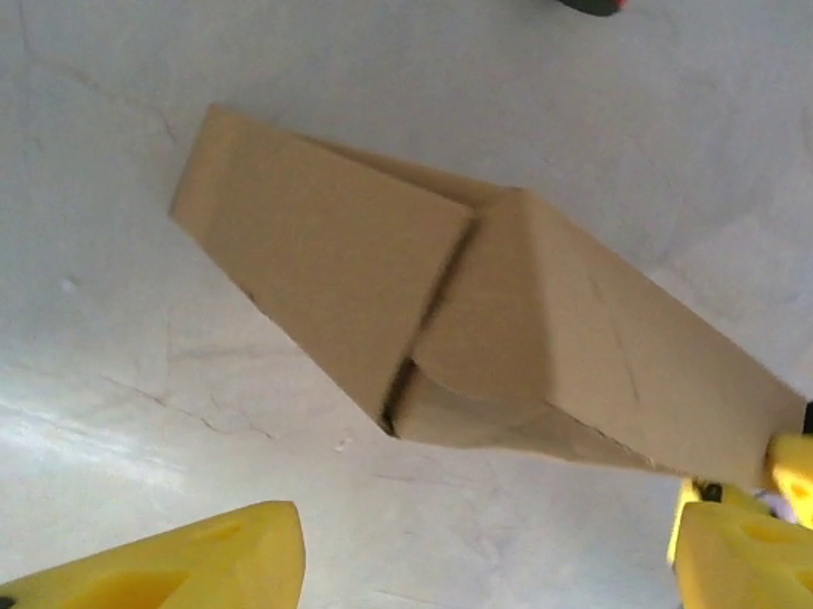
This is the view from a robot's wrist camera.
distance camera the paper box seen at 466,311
Around 99 mm.
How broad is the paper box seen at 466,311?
Just about 50 mm.
